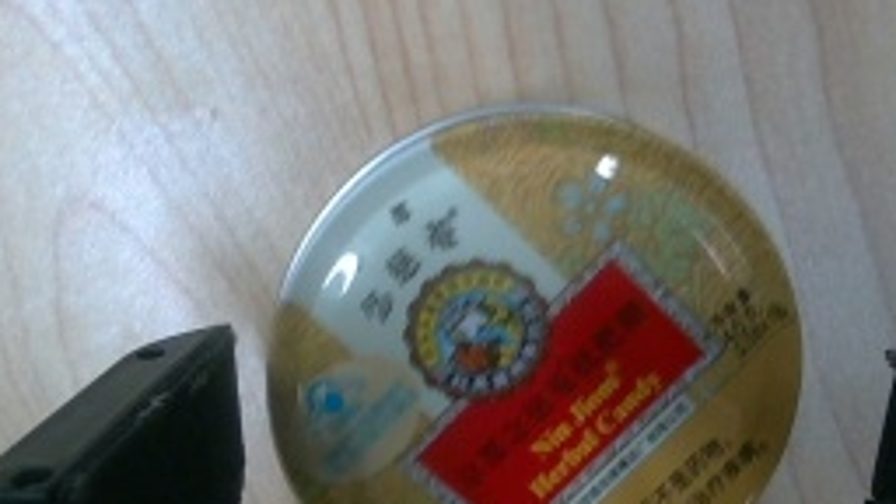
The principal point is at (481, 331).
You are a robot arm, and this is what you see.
**Estimate the camera-relative 3D coordinates of the red label. Units: meters. Axes: x right, y forward, z up.**
(0.005, 0.100, -0.015)

